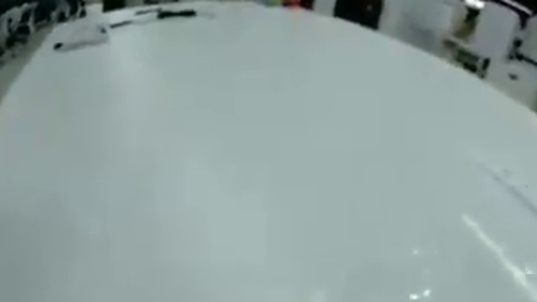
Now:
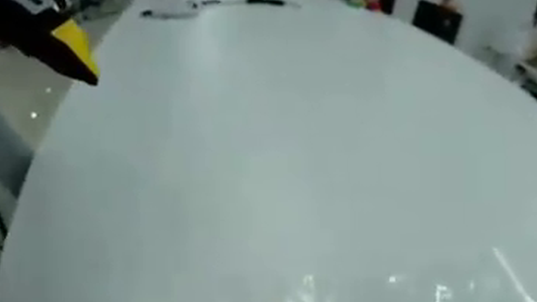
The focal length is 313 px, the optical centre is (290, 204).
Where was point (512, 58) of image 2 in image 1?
[438, 33]
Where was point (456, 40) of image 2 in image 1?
[380, 24]
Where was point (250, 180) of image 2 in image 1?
[145, 201]
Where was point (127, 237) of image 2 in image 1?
[33, 280]
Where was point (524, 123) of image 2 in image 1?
[452, 92]
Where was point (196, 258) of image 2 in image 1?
[95, 291]
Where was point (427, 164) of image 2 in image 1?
[340, 151]
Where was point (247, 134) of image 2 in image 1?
[144, 153]
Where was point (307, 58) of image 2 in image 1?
[214, 64]
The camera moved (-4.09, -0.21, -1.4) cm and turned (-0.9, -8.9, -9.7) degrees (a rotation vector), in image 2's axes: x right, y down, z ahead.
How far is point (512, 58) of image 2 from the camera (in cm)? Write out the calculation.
Same point in image 1: (438, 33)
Lens distortion: too large to triangulate
Depth ~ 183.0 cm
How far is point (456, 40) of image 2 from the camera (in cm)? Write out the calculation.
Same point in image 1: (380, 24)
Lens distortion: too large to triangulate
Depth ~ 214.1 cm
